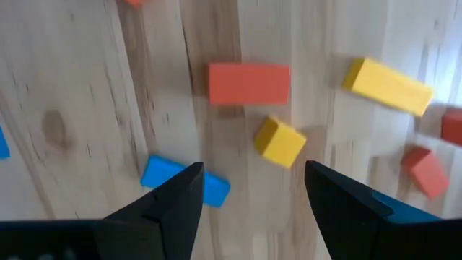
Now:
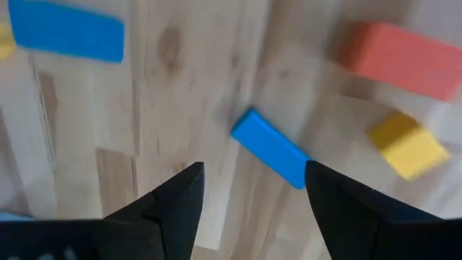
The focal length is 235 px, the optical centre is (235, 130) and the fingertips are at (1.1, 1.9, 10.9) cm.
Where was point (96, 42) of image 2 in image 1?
out of view
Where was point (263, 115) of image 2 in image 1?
[165, 157]
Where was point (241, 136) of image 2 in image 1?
[149, 181]
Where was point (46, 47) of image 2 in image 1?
out of view
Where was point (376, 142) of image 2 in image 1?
[258, 147]
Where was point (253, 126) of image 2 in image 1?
[157, 169]
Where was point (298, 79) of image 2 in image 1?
[180, 118]
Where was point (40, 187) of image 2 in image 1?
out of view
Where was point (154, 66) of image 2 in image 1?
[45, 150]
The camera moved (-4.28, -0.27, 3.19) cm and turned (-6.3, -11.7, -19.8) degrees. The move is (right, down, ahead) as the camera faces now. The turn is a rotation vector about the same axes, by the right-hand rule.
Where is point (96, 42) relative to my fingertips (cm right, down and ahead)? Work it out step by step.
Same point in image 1: out of view, so can't triangulate
Depth ~ 16.6 cm
Right of the camera ~ -10.0 cm
Down from the camera ~ -6.3 cm
Offset = (right, down, depth) - fingertips = (-10.0, -6.3, 16.6) - (1.1, 1.9, 10.9) = (-11.1, -8.2, 5.7) cm
Would closing now pinch that exact spot? no
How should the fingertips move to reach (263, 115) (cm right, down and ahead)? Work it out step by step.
Same point in image 1: (165, 157)
Lens distortion: small
With the camera's turn undone = (165, 157) rotated by (6.3, 11.7, 19.8) degrees = (214, 115)
Shift in x = 214 - 263 = -49 px
Pixels from centre = 214 - 235 = -21 px
Depth = (focal length * move right - pixels from centre * move ahead) / shift = (235 * (-4.28) - (-21) * 3.19) / (-49) = (-1005.8 - (-66.99)) / (-49) = -938.81 / (-49) = 19.2 cm
Right of the camera = (x - centre x) * depth / focal length = (263 - 235) * 19.2 / 235 = 2.3 cm
Down from the camera = (y - centre y) * depth / focal length = (115 - 130) * 19.2 / 235 = -1.2 cm
Offset = (right, down, depth) - fingertips = (2.3, -1.2, 19.2) - (1.1, 1.9, 10.9) = (1.2, -3.1, 8.3) cm
Would closing now pinch that exact spot? no
